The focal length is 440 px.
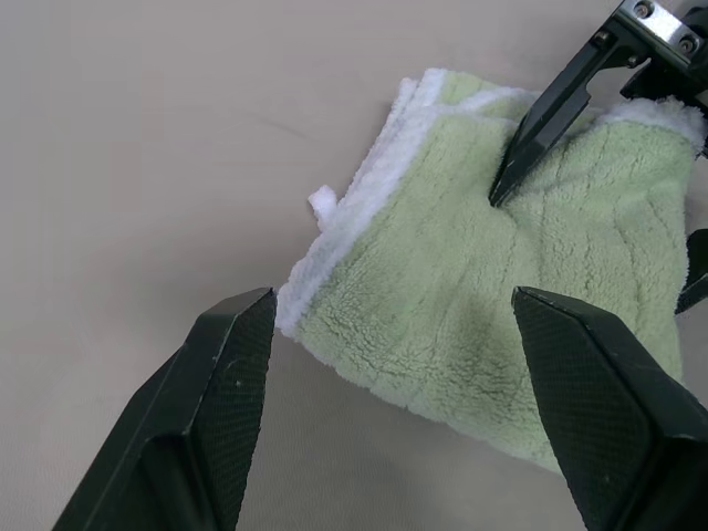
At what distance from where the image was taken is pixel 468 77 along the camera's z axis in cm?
19.8

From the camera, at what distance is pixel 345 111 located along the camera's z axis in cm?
20.5

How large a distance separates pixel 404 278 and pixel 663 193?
103 mm

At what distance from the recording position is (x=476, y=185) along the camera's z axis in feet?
0.530

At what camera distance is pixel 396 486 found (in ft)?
0.390

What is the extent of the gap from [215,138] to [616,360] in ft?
0.583

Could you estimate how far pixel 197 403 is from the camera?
6.1 cm

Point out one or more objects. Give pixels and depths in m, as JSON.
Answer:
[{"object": "towel", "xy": [497, 299], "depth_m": 0.129}]

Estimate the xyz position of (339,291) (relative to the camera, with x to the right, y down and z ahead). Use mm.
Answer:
(-4, 7, 126)

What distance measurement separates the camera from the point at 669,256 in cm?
13.8

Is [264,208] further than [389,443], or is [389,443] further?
[264,208]

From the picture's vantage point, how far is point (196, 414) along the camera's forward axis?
0.197 ft

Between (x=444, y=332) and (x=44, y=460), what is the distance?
0.120 meters

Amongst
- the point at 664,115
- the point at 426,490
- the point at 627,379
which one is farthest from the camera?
the point at 664,115

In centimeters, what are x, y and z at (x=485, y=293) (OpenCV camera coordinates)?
(3.9, 0.8, 13.0)

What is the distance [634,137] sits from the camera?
16.2 cm

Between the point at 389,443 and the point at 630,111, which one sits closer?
the point at 389,443

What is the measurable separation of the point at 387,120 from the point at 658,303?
127 mm
